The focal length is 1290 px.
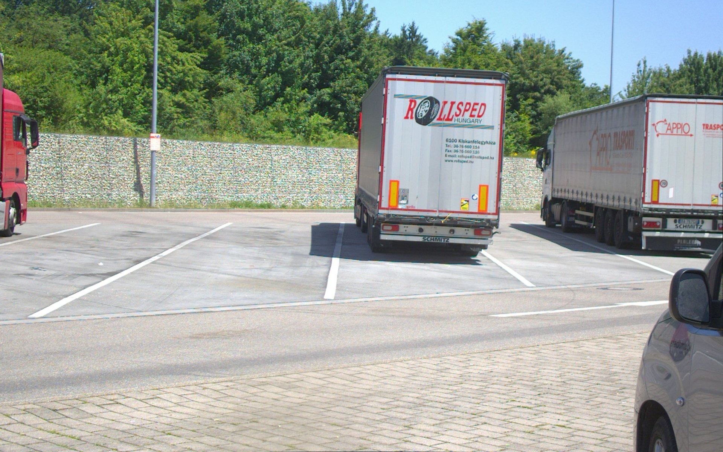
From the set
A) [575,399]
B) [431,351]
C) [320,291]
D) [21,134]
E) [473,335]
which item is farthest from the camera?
[21,134]

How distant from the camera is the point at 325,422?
7.93 m

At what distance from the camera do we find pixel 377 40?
2406 inches

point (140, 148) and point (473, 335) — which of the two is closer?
point (473, 335)

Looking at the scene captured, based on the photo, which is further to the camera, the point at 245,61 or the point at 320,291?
the point at 245,61

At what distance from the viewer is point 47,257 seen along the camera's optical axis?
2407 centimetres

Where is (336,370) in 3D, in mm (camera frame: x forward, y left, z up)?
(10346, 178, -1185)

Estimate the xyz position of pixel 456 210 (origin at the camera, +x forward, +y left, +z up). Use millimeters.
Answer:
(26671, -2020, 220)

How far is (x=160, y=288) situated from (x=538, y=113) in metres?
52.4

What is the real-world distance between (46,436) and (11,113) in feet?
71.6

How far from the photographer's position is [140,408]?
26.7ft

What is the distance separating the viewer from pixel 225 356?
1179 cm

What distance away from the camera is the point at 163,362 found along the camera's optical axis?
37.3 feet

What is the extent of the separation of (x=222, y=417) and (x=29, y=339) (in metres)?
5.71

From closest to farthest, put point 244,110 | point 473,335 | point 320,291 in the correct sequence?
1. point 473,335
2. point 320,291
3. point 244,110

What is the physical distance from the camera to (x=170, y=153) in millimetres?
49315

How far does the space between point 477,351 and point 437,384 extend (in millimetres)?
2880

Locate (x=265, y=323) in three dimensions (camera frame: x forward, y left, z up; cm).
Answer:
(1518, 110, -119)

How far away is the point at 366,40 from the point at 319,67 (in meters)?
4.09

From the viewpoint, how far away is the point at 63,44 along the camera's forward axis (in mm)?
52115

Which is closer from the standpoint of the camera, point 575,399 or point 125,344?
point 575,399

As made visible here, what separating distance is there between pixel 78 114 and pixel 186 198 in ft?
16.7

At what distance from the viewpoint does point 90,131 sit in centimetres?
4832
